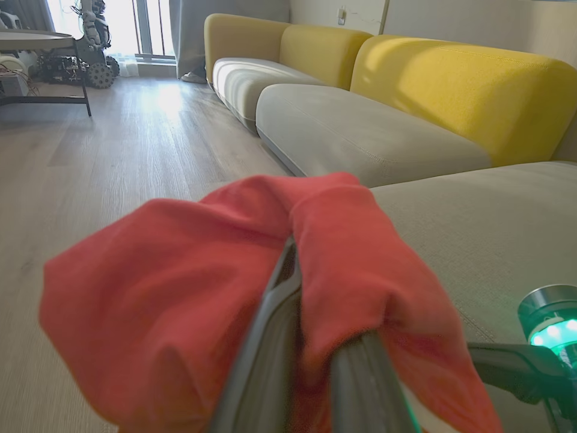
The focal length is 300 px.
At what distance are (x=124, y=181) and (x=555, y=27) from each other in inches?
71.76

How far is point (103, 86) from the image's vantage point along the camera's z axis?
104.49 inches

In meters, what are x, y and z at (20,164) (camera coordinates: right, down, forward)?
(-1.159, -0.226, 1.340)

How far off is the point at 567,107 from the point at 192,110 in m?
2.210

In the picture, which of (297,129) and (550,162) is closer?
(550,162)

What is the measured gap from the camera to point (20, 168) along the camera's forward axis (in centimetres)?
131.3

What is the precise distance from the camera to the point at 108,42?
267.0 cm

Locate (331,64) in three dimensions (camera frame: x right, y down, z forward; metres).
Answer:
(0.277, -1.000, 1.873)

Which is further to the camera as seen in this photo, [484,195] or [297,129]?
[297,129]

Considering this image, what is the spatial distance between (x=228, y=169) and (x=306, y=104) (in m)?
0.479

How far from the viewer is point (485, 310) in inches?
14.29

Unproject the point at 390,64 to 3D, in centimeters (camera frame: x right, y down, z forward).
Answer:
(52.7, -79.2, 145.1)

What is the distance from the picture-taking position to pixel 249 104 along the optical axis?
1779 millimetres

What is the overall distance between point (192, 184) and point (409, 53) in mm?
1183

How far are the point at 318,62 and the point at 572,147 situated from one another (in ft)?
5.236

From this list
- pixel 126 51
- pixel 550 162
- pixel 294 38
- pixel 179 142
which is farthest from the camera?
pixel 126 51

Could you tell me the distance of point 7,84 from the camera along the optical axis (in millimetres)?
2001

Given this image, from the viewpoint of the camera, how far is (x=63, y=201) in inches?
44.54

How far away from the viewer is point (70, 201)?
1134 millimetres

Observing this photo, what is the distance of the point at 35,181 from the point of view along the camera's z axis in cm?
123.2

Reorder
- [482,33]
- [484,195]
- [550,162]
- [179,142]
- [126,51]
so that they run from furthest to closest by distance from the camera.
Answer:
[126,51]
[179,142]
[482,33]
[550,162]
[484,195]

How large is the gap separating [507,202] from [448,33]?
4.298 feet
